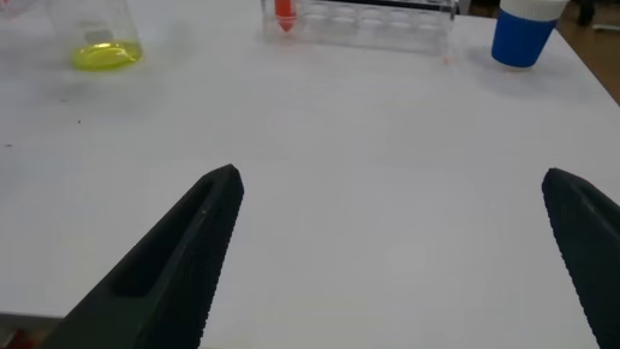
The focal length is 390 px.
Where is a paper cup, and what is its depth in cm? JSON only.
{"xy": [530, 12], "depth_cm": 44.3}
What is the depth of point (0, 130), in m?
0.338
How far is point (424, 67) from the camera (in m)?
0.485
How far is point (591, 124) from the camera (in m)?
0.422
